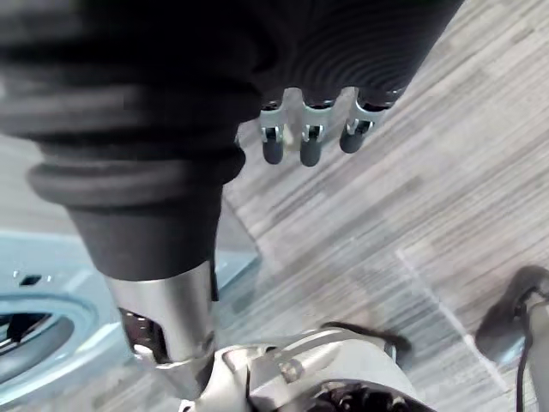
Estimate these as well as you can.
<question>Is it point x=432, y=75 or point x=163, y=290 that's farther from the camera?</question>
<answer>point x=432, y=75</answer>
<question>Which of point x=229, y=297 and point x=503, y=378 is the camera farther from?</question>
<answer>point x=229, y=297</answer>
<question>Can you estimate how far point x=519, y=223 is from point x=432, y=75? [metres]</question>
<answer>about 0.313 meters</answer>
